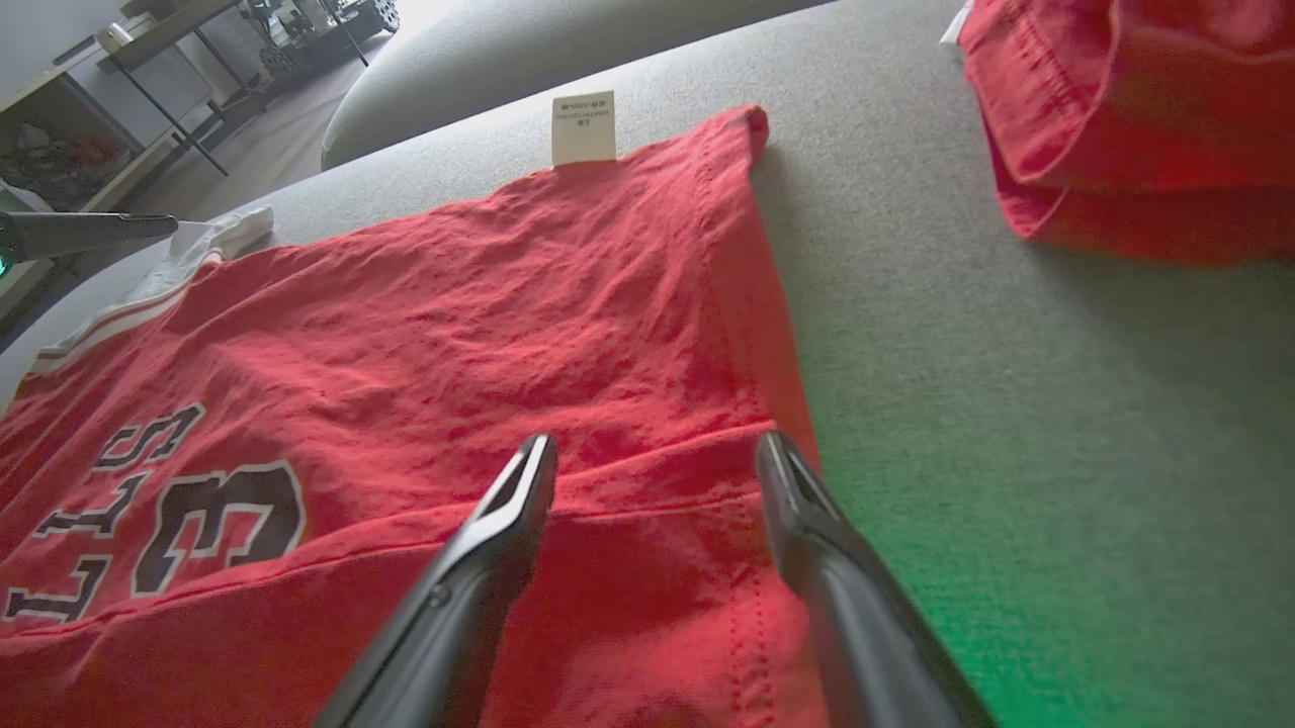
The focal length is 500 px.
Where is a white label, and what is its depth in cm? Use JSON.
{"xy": [585, 125], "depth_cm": 20.1}
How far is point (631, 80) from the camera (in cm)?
26.7
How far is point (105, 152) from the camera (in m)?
1.813
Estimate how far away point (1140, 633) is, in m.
0.082
